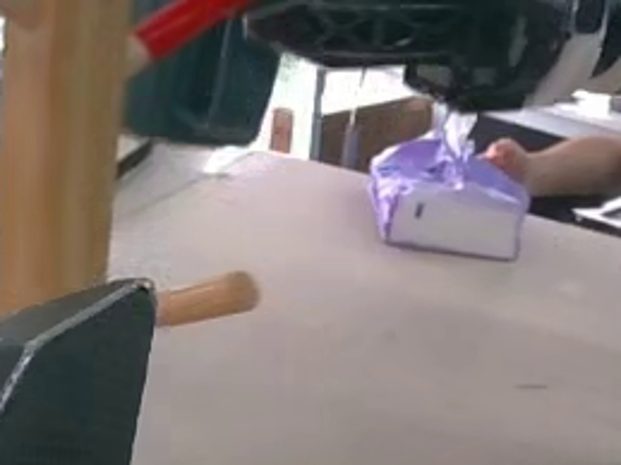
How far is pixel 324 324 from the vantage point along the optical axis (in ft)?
1.68

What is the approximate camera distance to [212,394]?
426 millimetres

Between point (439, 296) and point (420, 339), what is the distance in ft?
0.23

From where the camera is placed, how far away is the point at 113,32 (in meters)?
0.22

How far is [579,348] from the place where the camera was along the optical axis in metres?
0.52

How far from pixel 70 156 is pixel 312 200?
50.8cm

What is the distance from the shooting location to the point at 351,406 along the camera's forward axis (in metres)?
0.43

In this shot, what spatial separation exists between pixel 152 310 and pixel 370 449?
1.008 ft

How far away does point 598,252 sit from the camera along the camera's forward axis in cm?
69.5

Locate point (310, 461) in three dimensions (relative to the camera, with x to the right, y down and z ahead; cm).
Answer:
(0.1, 9.3, 38.2)

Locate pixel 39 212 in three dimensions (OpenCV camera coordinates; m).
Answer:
(-0.061, -0.005, 0.223)

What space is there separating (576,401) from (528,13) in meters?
0.22

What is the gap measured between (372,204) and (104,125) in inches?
20.22

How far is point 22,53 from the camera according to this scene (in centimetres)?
21.0

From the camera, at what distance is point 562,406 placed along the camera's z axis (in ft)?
1.48

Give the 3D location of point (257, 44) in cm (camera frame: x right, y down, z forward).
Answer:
(-1.6, -5.9, 30.0)

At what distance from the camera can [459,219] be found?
2.085ft
